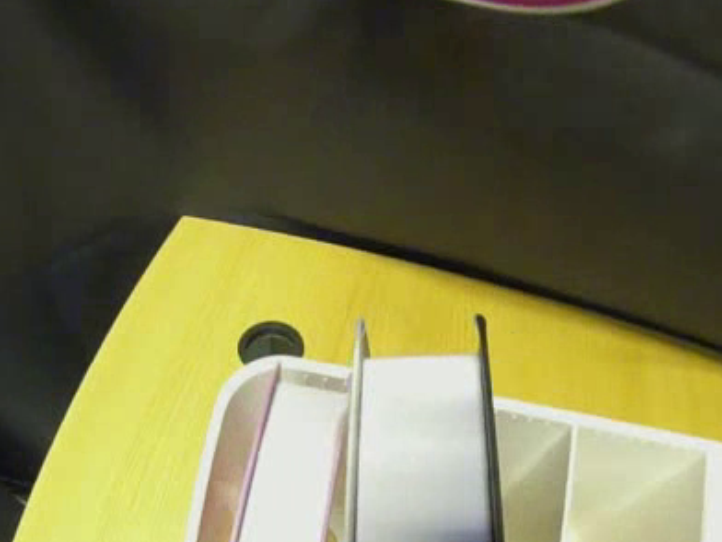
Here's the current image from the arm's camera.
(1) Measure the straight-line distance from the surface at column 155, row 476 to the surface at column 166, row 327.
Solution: Roughly 0.156m in a straight line.
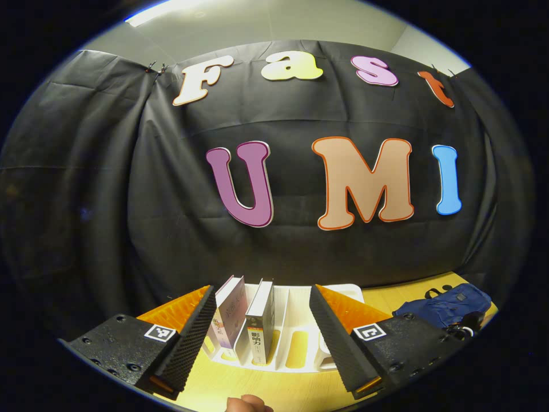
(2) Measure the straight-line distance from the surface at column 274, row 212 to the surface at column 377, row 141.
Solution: Roughly 0.437m in a straight line.
